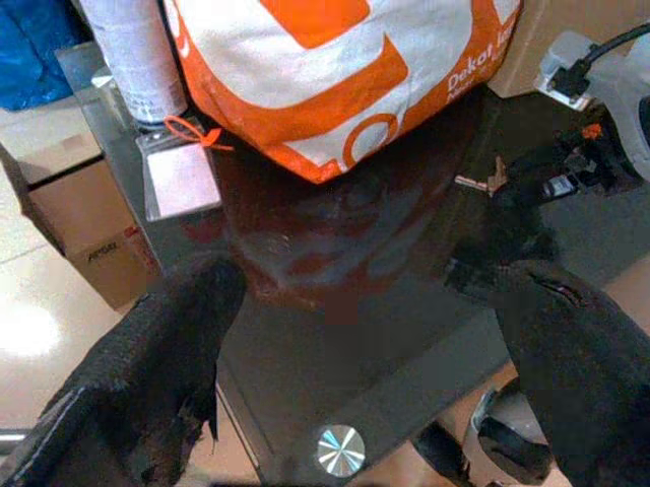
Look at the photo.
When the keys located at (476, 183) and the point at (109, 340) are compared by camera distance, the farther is the keys located at (476, 183).
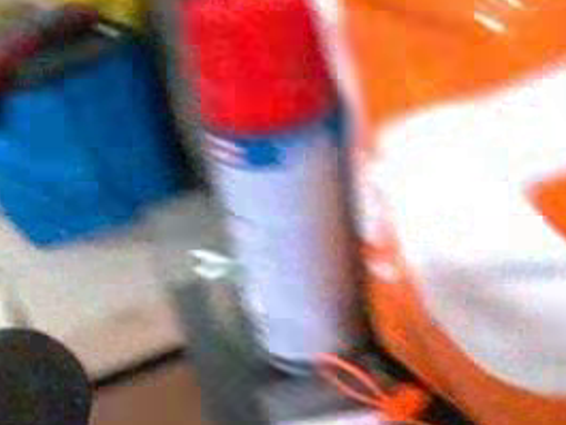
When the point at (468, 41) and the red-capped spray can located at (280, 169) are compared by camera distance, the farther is the red-capped spray can located at (280, 169).
